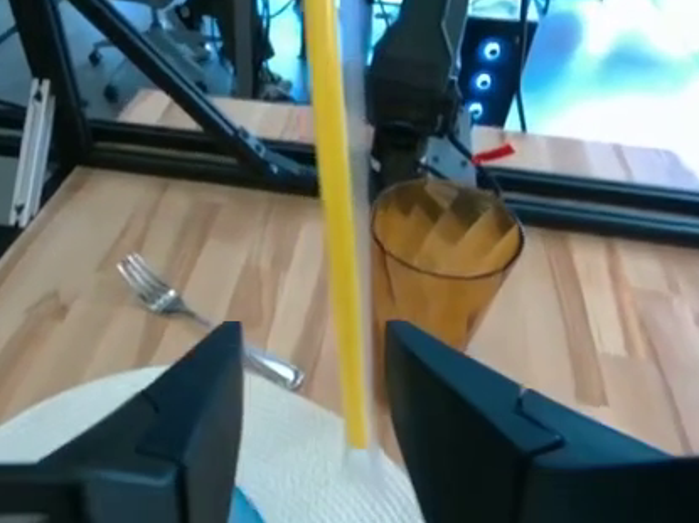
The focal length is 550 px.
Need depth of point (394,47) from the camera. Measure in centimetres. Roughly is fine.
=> I'd estimate 48 centimetres.
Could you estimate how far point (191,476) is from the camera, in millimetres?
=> Looks like 60 millimetres.
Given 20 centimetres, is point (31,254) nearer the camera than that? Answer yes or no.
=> No
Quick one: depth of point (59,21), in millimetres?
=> I'd say 484 millimetres.
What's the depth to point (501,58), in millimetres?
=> Somewhere near 1976 millimetres.
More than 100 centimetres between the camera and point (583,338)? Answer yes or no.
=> No
